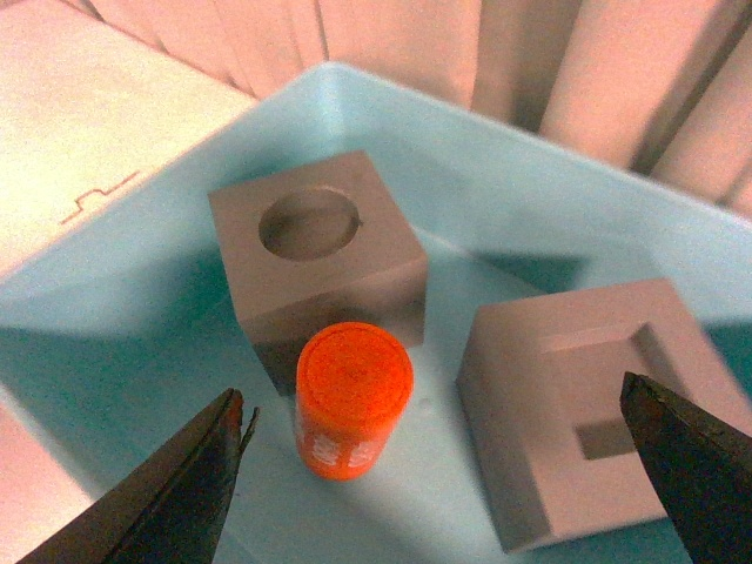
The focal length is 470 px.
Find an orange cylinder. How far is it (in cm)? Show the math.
Pixel: (354, 398)
Edge pixels: (296, 401), (408, 401)
Size in pixels = 408 - 296 = 112 px
Physical size ≈ 4.1 cm
Distance = focal length · physical size / size in pixels = 470 · 4.1 / 112 = 17.2 cm
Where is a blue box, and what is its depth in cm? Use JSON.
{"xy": [494, 154], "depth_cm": 26.0}
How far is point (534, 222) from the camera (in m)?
0.270
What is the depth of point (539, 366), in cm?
18.3
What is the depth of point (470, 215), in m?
0.300
